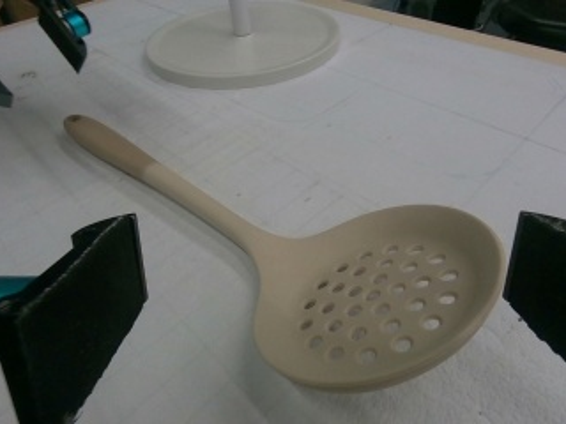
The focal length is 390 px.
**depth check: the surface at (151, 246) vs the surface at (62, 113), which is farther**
the surface at (62, 113)

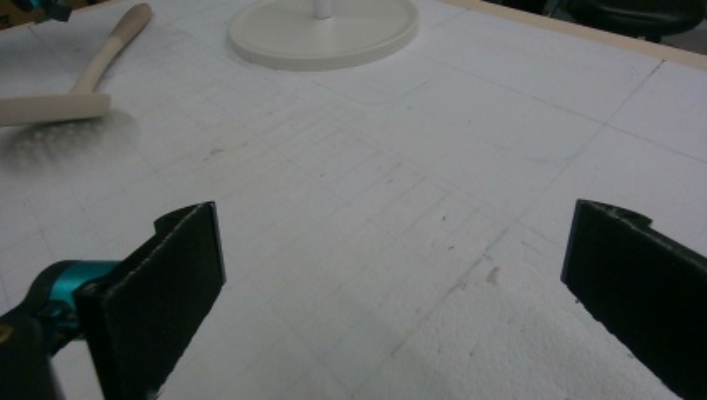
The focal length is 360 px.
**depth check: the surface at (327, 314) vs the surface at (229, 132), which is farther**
the surface at (229, 132)

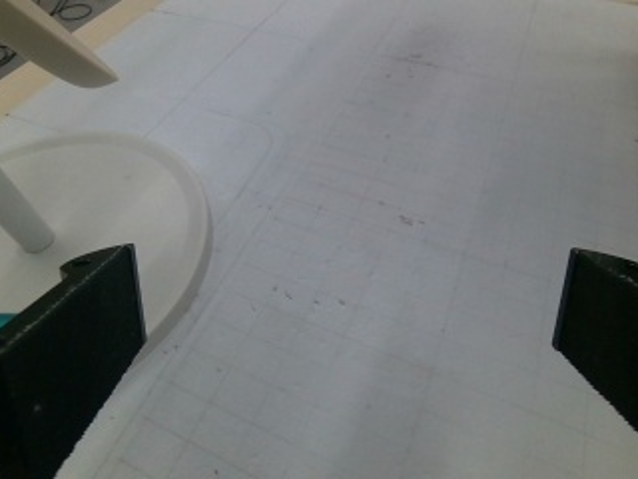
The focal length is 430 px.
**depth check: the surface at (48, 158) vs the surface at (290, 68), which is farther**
the surface at (290, 68)

